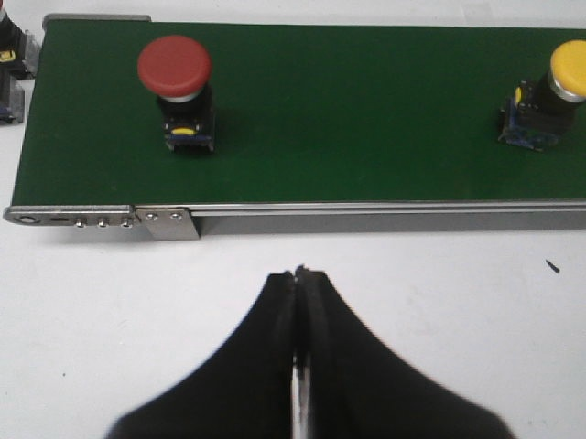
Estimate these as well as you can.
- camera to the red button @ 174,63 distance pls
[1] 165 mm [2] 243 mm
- [2]
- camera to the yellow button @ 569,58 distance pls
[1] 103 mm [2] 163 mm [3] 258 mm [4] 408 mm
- [3]
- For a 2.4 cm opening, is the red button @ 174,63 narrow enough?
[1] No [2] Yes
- [1]
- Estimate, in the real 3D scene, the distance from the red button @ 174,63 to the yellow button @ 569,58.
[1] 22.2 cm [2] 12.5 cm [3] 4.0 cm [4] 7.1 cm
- [1]
